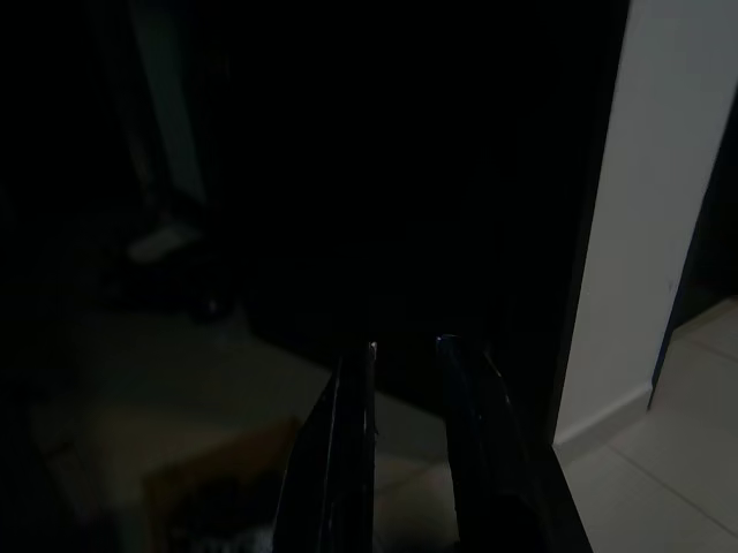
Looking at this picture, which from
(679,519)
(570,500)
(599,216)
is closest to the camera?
(570,500)

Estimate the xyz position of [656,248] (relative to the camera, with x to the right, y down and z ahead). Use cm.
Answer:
(53.0, -4.5, 82.3)

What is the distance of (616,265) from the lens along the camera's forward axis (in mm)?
787

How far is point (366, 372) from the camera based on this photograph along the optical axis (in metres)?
0.09

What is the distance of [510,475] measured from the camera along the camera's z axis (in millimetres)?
66

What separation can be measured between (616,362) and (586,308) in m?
0.20

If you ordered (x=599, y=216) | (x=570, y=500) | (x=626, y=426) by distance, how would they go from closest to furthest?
(x=570, y=500)
(x=599, y=216)
(x=626, y=426)

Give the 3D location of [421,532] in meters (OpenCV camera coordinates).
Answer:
(0.111, 0.493, 0.873)

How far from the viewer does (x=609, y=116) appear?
629 mm

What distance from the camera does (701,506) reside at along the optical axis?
87.4 cm

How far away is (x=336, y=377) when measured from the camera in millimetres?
90

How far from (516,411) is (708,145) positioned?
3.017 feet

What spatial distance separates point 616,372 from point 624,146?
48.5 centimetres

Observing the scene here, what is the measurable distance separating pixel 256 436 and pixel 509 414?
0.94 meters

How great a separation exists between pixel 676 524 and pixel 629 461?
142 mm

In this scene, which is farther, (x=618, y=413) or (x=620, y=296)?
(x=618, y=413)

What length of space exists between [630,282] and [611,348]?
0.466ft

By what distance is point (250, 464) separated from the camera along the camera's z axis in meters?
0.95

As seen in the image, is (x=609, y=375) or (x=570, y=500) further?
(x=609, y=375)

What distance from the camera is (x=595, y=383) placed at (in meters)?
0.91

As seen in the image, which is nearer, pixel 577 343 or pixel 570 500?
pixel 570 500

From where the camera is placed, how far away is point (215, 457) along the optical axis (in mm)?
903

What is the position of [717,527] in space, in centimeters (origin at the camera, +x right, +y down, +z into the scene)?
(65.0, 46.4, 83.8)
